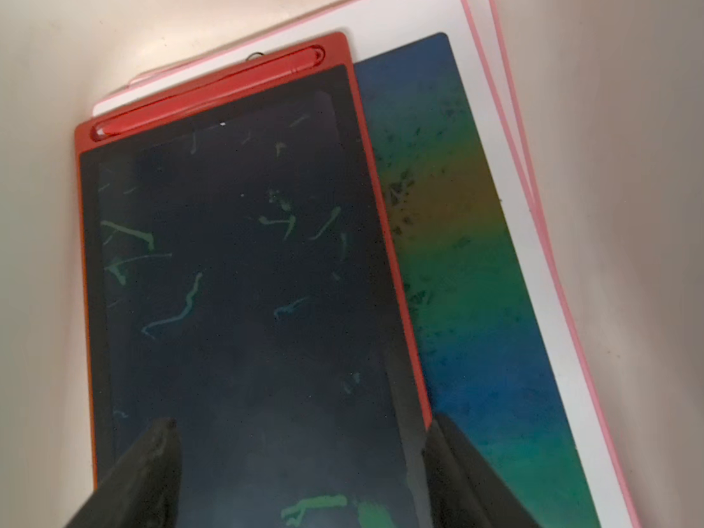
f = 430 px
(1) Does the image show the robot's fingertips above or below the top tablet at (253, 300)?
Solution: Below.
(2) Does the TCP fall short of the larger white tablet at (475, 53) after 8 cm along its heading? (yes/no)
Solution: Yes.
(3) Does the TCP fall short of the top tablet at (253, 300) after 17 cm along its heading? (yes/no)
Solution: No.
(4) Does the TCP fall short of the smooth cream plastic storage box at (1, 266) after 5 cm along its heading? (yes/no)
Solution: Yes.
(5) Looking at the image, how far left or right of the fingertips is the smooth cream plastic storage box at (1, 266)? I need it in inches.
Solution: Left 5.0 in.
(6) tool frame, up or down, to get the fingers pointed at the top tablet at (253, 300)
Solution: Down.
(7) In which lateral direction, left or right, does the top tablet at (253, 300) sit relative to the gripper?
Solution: Left.
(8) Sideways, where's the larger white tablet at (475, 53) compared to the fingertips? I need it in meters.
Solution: Right 0.069 m.
